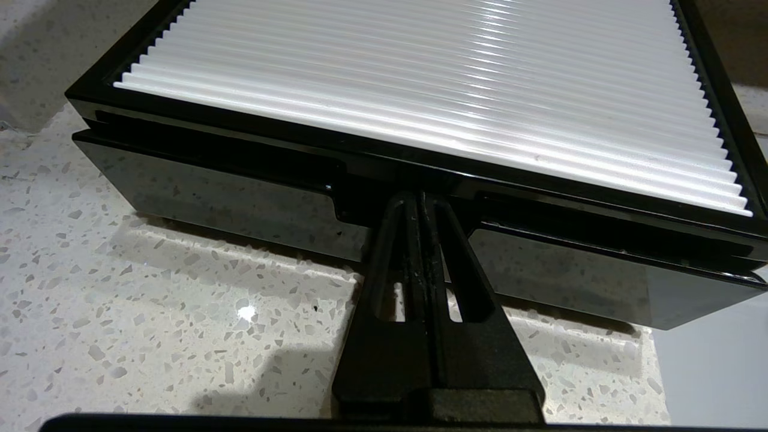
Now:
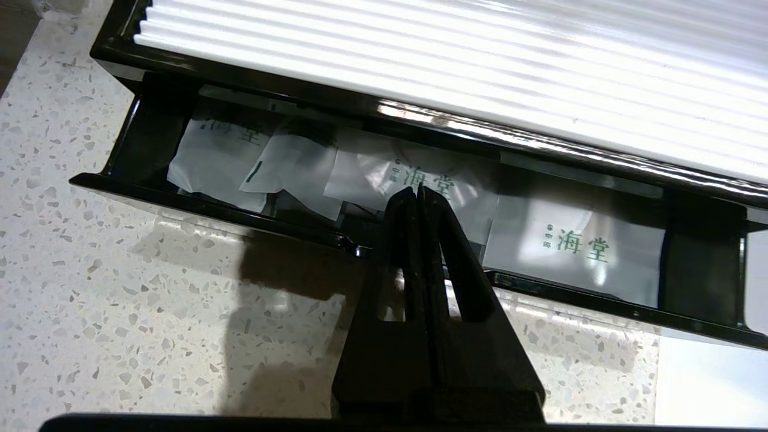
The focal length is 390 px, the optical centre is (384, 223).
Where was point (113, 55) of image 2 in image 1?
moved
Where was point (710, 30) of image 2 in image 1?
[645, 128]
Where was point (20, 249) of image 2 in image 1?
out of view
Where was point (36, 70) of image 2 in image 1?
out of view
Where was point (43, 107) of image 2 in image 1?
out of view
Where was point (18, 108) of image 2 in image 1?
out of view
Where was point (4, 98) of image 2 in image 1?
out of view
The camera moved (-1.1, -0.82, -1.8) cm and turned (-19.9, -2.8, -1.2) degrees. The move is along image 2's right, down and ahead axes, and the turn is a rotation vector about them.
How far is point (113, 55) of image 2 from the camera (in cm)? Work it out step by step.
Same point in image 1: it moved, so can't triangulate
Depth by eye ≈ 11.3 cm
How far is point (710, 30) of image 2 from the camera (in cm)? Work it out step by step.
Same point in image 1: (645, 128)
Lens distortion: small
With the camera's turn undone = (645, 128) rotated by (19.9, 2.8, 1.2) degrees = (725, -36)
Parallax in y = -36 - 30 = -66 px
Pixels from centre = -36 - 223 = -259 px
Depth = (focal length · move down - pixels from centre · move ahead) / parallax = (390 · (-0.82) - (-259) · (-1.8)) / (-66) = (-319.8 - 466.2) / (-66) = -786 / (-66) = 11.9 cm
